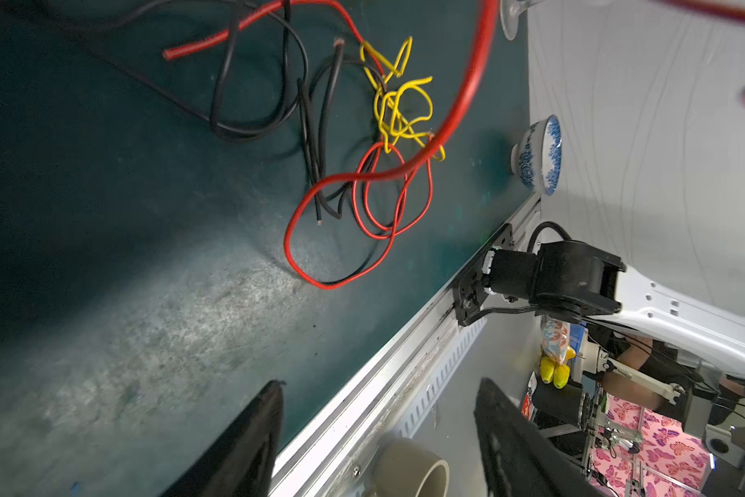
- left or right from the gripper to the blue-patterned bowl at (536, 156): Right
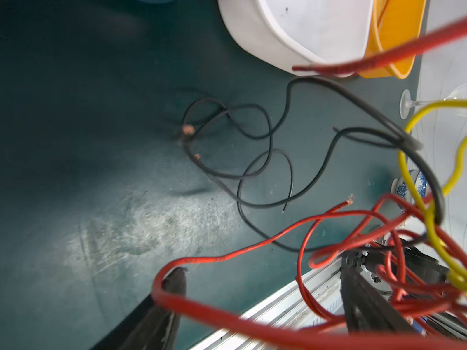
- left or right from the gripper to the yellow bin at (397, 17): Right
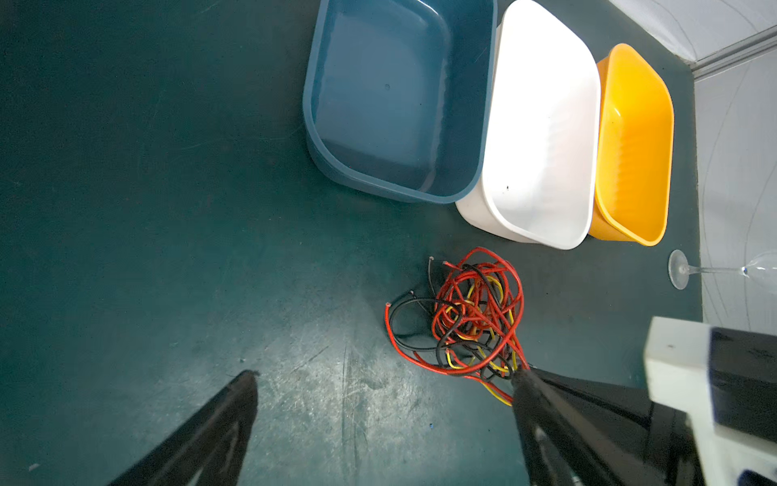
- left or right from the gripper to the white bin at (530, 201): Right
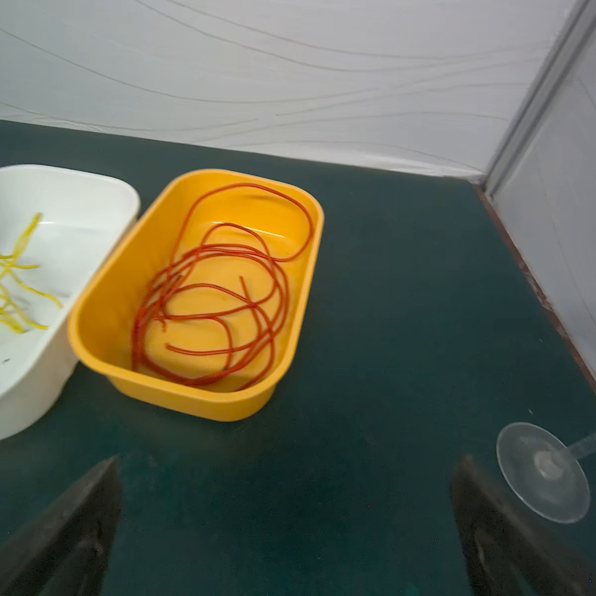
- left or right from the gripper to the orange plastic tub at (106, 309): Left
